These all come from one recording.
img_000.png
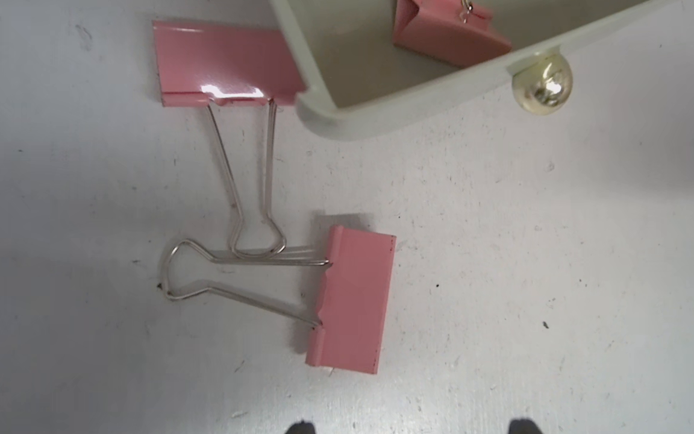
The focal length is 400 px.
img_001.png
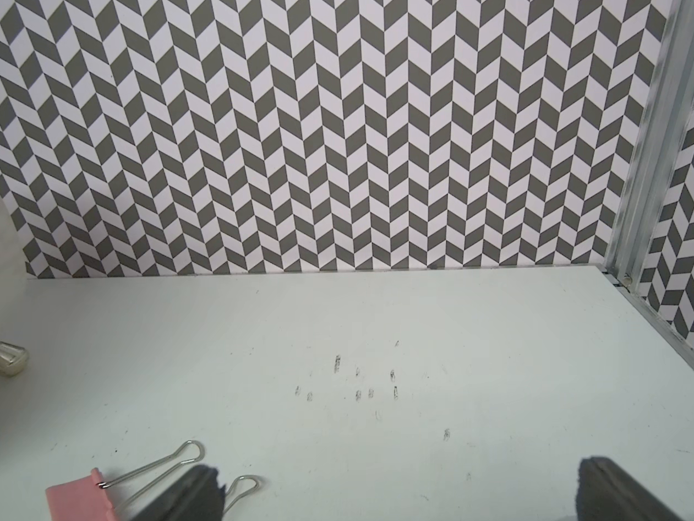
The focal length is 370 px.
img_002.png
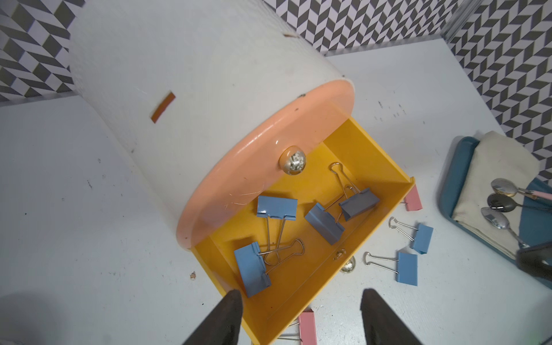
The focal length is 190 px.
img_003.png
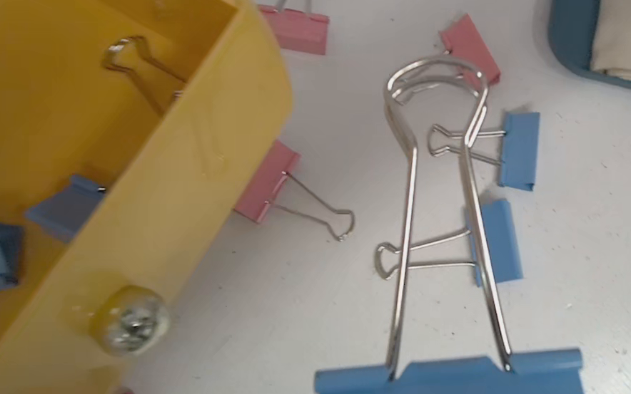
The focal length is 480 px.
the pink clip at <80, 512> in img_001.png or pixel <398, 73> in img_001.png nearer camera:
pink clip at <80, 512> in img_001.png
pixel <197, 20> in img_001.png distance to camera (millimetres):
400
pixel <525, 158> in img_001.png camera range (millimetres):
434
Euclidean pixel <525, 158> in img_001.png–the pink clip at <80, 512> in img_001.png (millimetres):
493
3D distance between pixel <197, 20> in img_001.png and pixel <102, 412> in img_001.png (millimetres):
365
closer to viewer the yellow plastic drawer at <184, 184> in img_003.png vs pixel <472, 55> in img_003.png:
yellow plastic drawer at <184, 184> in img_003.png
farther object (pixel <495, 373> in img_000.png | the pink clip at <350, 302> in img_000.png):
pixel <495, 373> in img_000.png
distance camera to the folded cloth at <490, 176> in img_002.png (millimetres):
425
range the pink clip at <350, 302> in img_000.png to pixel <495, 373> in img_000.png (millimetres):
92
